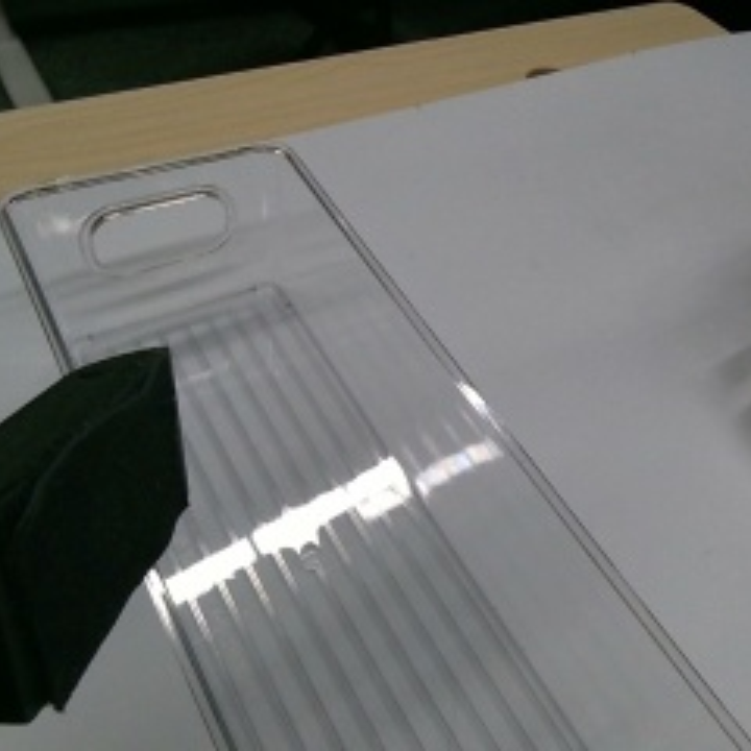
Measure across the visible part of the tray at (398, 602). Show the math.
True size: about 14.7 cm
Opposite edges: (169, 635), (478, 395)
Size in the image = sqrt((478 - 169)^2 + (635 - 395)^2) = 391 px
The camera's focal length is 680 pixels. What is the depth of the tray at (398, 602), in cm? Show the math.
Distance from the camera = focal length * true size / size in the image = 680 * 14.7 / 391 = 25.6 cm
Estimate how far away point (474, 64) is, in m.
0.508
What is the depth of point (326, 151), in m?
0.377
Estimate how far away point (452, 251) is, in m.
0.347
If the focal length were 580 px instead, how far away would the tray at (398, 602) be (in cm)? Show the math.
Distance from the camera = focal length * true size / size in the image = 580 * 14.7 / 391 = 21.8 cm
